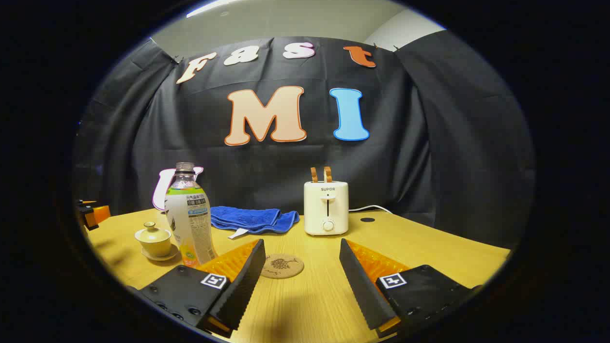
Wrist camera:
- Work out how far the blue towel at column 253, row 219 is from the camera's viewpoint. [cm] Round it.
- Approximately 55 cm.
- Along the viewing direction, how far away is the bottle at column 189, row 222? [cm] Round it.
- Approximately 14 cm.
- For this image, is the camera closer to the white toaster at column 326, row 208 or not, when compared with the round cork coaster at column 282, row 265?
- No.
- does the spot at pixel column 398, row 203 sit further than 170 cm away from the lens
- No.
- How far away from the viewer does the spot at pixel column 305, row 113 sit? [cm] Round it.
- Approximately 74 cm.
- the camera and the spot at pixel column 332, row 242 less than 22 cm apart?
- No.
